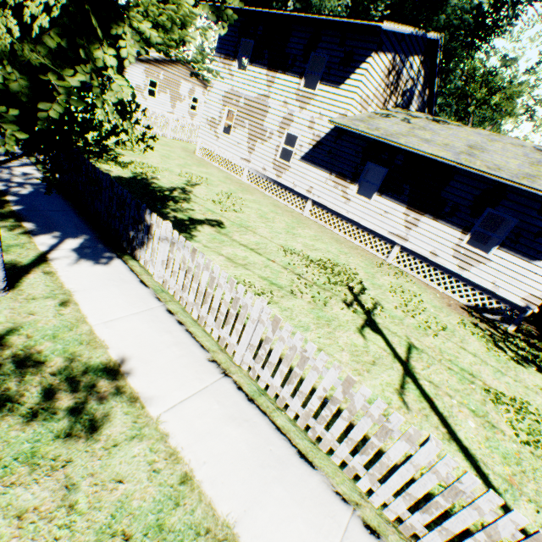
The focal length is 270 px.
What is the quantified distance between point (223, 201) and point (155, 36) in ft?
32.1

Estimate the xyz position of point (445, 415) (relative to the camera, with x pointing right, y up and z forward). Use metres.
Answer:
(3.25, -2.70, 5.06)

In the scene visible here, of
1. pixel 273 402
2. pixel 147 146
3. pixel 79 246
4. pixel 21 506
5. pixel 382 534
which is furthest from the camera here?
pixel 79 246

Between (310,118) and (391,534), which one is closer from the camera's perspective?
(391,534)

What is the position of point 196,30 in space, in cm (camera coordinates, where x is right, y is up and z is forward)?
(-56, 183, 206)

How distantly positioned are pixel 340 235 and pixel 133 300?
11109mm

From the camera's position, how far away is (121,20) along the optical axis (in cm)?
227

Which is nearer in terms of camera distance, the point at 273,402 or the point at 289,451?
the point at 289,451

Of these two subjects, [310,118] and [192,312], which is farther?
[310,118]

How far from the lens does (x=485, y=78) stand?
101ft

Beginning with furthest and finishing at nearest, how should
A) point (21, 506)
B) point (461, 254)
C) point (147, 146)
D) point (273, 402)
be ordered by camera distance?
1. point (461, 254)
2. point (147, 146)
3. point (273, 402)
4. point (21, 506)

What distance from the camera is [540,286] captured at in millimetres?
9469

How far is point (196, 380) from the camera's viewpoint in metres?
3.81

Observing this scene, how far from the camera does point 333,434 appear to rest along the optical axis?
3445mm

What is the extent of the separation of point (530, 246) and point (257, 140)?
1357cm

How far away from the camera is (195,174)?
14.6 metres

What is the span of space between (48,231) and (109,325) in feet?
10.2

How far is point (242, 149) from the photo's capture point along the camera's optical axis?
16.6 meters

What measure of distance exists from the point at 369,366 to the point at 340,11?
2889 cm

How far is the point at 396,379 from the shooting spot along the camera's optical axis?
216 inches

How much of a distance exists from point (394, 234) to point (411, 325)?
5.58 m

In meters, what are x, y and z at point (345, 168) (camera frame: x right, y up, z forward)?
(3.58, 4.87, 12.95)

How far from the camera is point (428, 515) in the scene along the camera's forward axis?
9.39 feet
